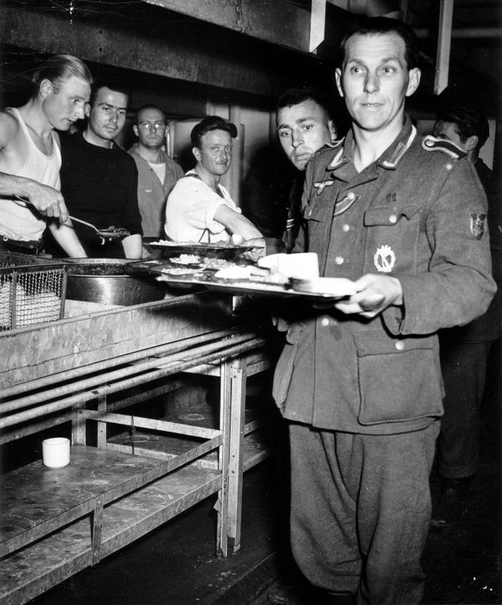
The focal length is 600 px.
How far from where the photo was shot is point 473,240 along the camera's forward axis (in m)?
1.71

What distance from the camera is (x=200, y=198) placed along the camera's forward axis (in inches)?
147

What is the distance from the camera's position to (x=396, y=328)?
5.72 feet

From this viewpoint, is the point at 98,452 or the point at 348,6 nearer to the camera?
the point at 98,452

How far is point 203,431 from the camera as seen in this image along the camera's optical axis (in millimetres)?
2820

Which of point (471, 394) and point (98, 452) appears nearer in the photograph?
point (98, 452)

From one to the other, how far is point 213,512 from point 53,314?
68.2 inches

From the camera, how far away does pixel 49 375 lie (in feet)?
6.42

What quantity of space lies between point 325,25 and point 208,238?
1787 millimetres

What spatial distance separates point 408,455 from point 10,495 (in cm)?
152

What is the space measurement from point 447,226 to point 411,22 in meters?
5.88

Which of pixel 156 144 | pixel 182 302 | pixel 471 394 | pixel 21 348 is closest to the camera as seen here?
pixel 21 348

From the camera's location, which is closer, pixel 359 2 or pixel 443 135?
pixel 443 135

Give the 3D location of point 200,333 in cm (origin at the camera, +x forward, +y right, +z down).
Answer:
(277, -23, 14)

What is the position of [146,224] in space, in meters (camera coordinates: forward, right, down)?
(5.29, -0.92, -0.69)

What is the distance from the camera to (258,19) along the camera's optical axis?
132 inches

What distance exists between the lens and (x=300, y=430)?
6.80 feet

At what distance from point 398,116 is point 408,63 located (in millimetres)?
176

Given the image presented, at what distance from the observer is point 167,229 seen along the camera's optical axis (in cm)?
391

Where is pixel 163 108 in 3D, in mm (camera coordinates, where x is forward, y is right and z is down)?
(6441, -939, -2089)

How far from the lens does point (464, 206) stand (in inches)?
68.2

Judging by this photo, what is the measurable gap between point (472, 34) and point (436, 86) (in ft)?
8.61

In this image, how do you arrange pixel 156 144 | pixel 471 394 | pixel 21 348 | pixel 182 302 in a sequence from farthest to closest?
pixel 156 144
pixel 471 394
pixel 182 302
pixel 21 348
